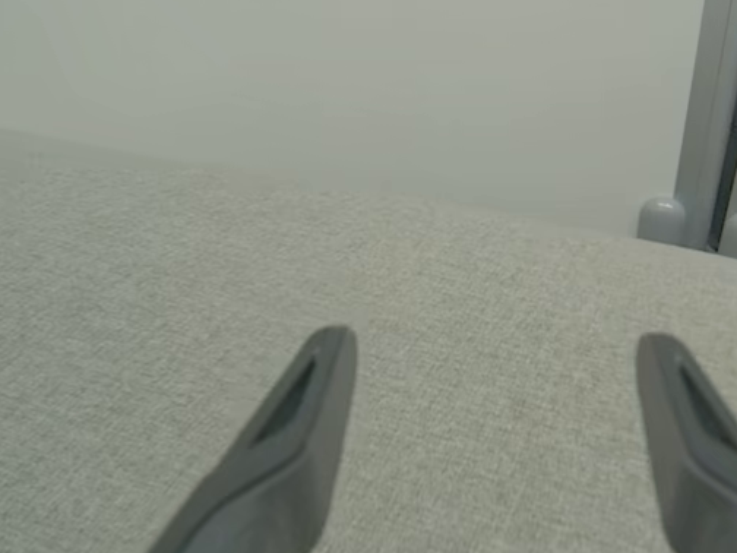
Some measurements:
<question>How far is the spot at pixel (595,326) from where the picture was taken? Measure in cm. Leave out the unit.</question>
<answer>25.3</answer>
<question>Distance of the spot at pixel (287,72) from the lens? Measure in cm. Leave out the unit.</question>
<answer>70.7</answer>
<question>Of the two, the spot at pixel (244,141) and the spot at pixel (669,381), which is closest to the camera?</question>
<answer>spot at pixel (669,381)</answer>
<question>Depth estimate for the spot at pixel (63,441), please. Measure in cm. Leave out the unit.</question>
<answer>23.0</answer>
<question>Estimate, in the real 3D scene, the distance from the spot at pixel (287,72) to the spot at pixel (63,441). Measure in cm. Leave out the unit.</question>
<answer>53.5</answer>
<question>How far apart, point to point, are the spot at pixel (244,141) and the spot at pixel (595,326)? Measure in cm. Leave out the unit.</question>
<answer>59.2</answer>
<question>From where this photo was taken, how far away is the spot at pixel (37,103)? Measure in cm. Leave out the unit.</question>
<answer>92.7</answer>
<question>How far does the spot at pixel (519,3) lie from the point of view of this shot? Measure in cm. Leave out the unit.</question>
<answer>55.1</answer>
